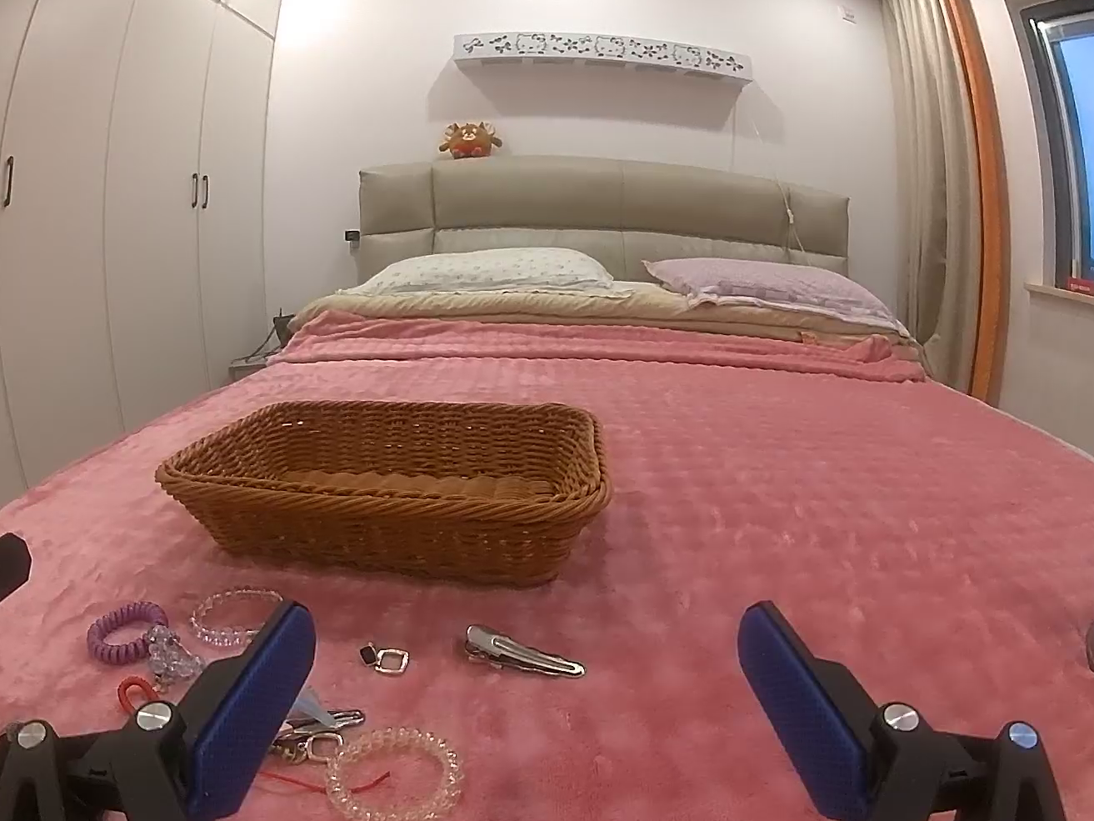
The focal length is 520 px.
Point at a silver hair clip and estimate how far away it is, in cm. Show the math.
Pixel: (522, 649)
Edge pixels: (465, 638), (585, 673)
Size in the image = sqrt((585 - 465)^2 + (673 - 638)^2) = 125 px
Actual size: about 5.7 cm
Distance from the camera = focal length * actual size / size in the image = 520 * 5.7 / 125 = 23.7 cm
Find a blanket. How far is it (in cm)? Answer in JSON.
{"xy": [826, 509], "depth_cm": 36.8}
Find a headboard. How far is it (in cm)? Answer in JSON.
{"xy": [601, 201], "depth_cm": 161.6}
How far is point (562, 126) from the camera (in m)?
1.675
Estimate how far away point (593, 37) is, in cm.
143.9
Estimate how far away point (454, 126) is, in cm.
163.6
